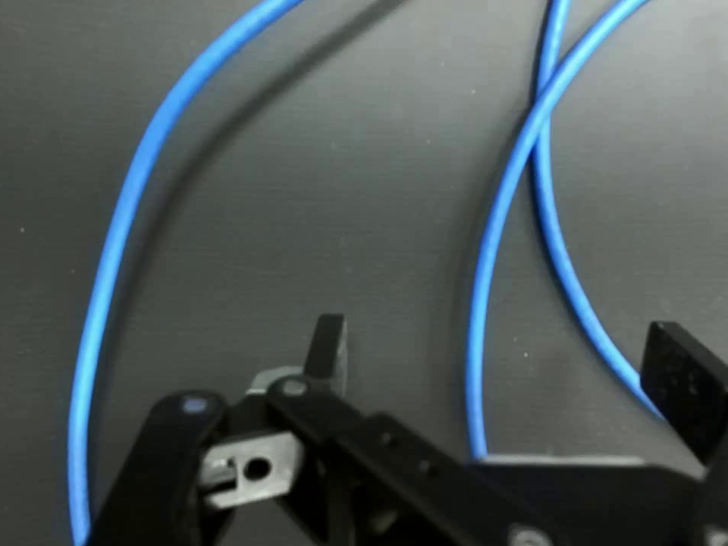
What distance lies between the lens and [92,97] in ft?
0.615

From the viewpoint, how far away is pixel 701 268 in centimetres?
18.8

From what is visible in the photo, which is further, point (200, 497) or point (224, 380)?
point (224, 380)

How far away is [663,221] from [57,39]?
0.210 metres

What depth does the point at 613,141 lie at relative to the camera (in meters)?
0.183

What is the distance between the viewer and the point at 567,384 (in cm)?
19.6

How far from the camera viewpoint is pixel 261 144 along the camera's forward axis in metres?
0.187

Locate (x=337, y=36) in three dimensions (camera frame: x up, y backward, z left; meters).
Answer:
(0.077, -0.181, 0.008)

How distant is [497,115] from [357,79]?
48 mm

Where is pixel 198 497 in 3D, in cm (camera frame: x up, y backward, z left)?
(-3.6, -9.1, 2.6)

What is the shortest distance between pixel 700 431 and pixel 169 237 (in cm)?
16.7

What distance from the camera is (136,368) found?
20.1cm

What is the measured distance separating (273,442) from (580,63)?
0.146 metres

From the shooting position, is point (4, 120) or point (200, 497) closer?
point (200, 497)

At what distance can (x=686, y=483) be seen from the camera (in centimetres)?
8.9

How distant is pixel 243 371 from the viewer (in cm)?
20.0

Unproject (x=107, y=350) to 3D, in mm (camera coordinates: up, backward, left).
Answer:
(-27, -200, 90)

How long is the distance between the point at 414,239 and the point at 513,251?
0.113 feet

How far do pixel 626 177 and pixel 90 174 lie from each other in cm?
18.0

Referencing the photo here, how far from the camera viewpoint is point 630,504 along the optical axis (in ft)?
0.277

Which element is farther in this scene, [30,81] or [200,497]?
[30,81]
